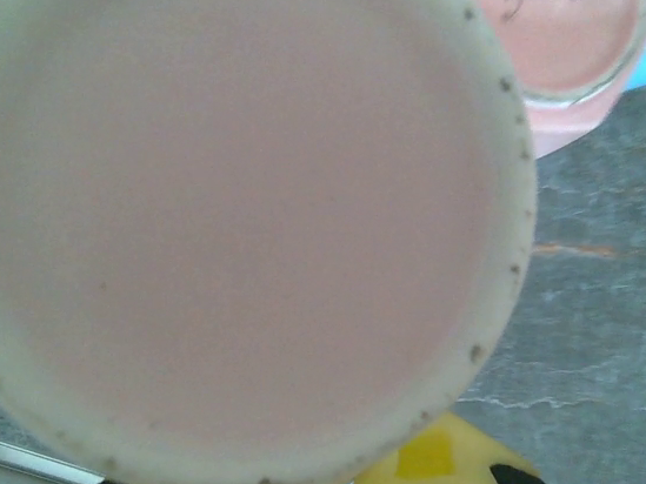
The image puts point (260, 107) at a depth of 0.058 metres.
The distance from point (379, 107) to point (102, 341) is 0.045 metres.
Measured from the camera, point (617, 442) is 0.264 metres away.
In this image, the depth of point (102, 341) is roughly 0.055 metres.
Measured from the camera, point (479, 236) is 0.059 metres away.
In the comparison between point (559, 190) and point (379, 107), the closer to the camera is point (379, 107).
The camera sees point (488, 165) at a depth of 0.059 metres.
